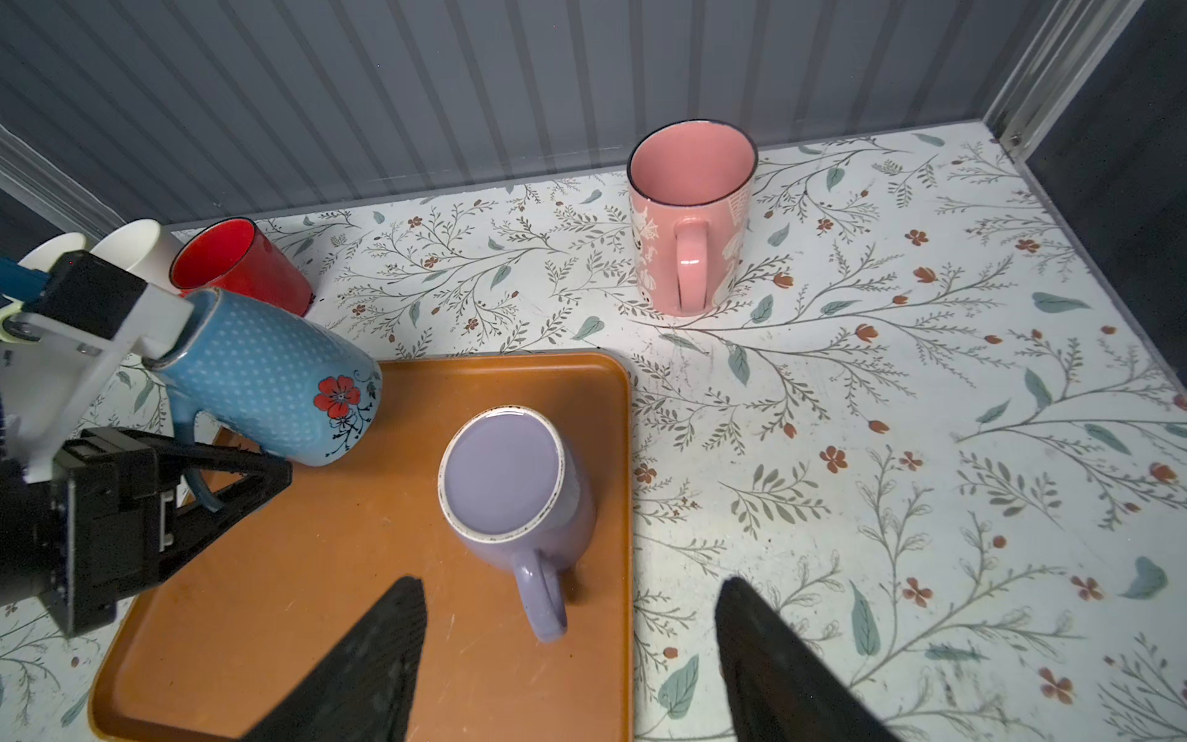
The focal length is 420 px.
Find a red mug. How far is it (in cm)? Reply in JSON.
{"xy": [212, 256], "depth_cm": 42.9}
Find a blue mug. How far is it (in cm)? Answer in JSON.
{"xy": [257, 366], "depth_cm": 22.7}
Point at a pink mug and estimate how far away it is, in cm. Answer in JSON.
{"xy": [694, 163], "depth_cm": 32.4}
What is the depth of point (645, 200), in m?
0.276
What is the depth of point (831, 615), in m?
0.243
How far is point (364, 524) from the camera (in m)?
0.323
